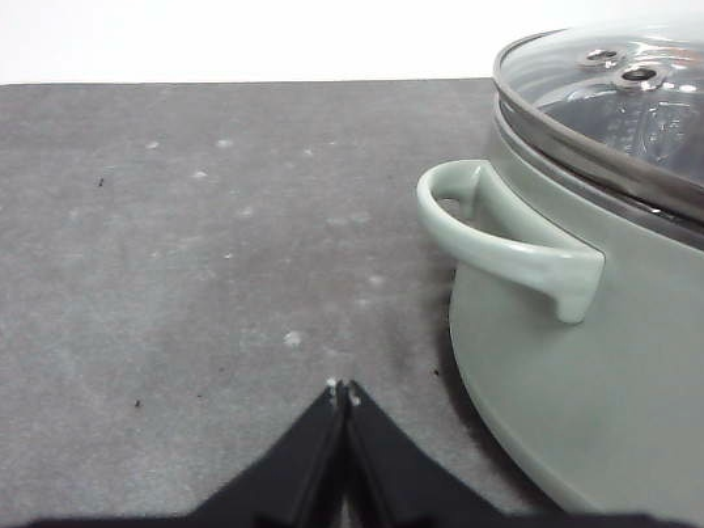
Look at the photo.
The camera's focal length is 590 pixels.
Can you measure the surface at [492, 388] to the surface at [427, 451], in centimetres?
Just about 5 centimetres.
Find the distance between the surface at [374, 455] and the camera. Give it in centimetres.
9 centimetres, roughly.
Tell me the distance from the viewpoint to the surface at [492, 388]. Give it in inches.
Around 9 inches.
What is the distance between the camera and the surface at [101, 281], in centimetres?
Roughly 37 centimetres.
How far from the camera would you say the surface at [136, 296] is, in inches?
Close to 14 inches.
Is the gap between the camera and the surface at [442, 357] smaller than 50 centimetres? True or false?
True
